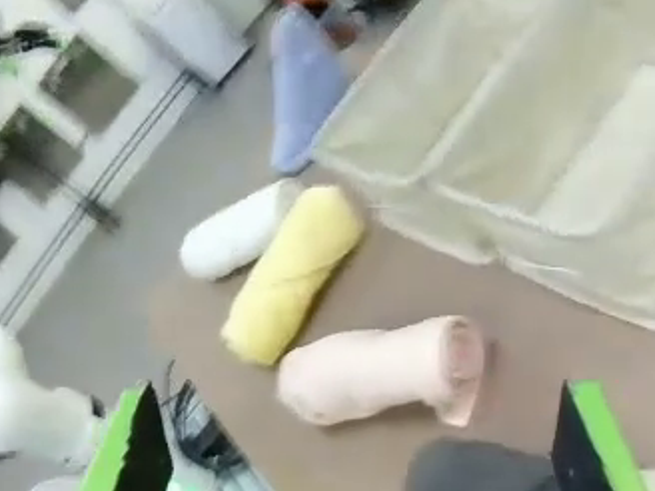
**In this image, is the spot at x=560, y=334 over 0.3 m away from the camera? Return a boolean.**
True

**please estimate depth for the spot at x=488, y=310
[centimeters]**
69.7 cm.

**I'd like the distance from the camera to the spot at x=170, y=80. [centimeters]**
443.8 cm.

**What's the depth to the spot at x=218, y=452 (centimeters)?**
107.7 cm.

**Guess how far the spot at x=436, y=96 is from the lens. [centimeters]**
88.6 cm.

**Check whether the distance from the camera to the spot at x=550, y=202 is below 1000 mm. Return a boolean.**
True

